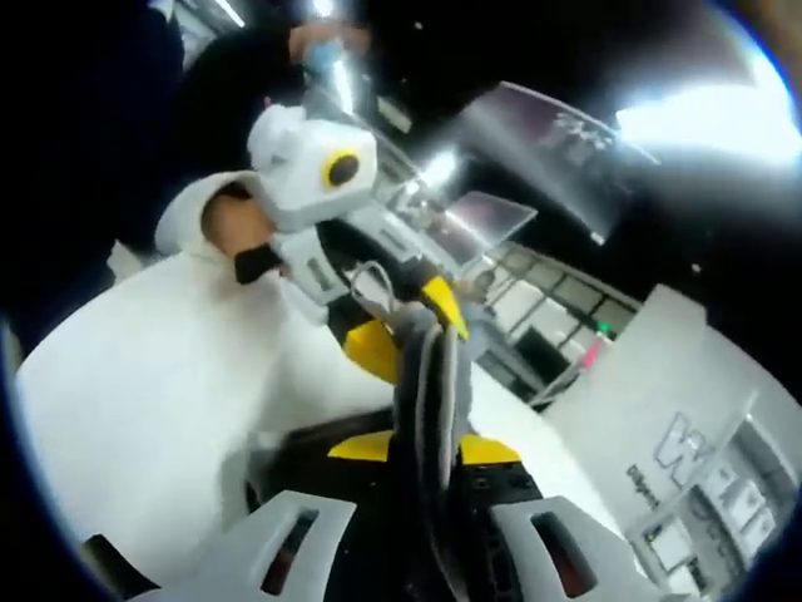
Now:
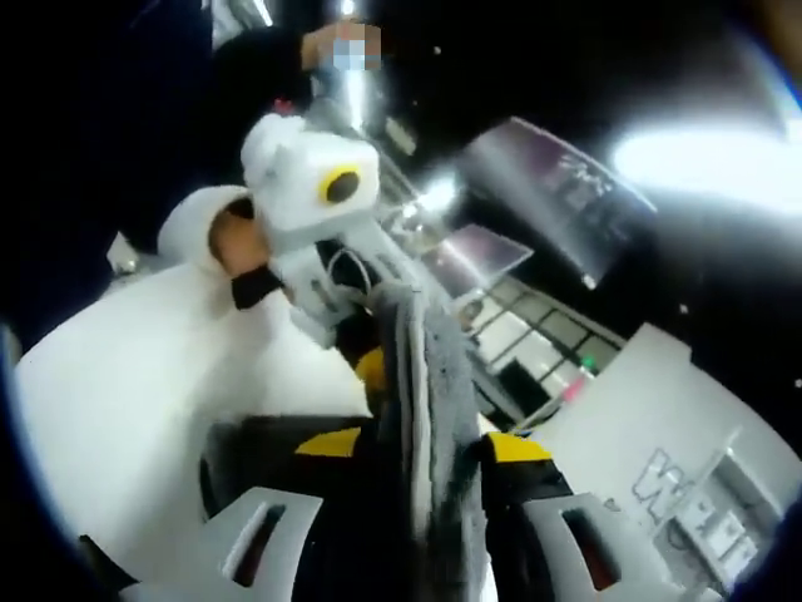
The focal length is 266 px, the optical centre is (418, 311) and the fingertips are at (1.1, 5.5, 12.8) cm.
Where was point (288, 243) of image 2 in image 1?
[293, 223]
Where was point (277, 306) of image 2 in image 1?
[281, 283]
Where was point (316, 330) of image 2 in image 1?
[310, 306]
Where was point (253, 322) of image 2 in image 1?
[261, 300]
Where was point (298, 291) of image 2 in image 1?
[296, 268]
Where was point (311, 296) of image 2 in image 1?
[307, 274]
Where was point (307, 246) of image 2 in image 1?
[310, 226]
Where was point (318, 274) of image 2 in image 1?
[317, 253]
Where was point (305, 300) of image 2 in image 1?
[301, 277]
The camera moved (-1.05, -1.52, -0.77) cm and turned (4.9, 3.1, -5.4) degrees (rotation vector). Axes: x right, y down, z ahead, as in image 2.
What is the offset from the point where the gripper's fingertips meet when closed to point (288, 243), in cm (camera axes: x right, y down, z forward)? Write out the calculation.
In image 1: (293, 223)
Lens distortion: too large to triangulate
Depth by eye: about 13.9 cm
Right of the camera: about -7.6 cm
Down from the camera: about -4.0 cm
Offset = (right, down, depth) - fingertips = (-7.6, -4.0, 13.9) - (1.1, 5.5, 12.8) = (-8.7, -9.5, 1.1) cm
Between the fingers? no
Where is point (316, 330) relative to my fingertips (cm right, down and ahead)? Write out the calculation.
In image 1: (310, 306)
Lens distortion: too large to triangulate
Depth by eye: about 14.2 cm
Right of the camera: about -5.8 cm
Down from the camera: about 1.1 cm
Offset = (right, down, depth) - fingertips = (-5.8, 1.1, 14.2) - (1.1, 5.5, 12.8) = (-6.9, -4.4, 1.4) cm
Between the fingers? no
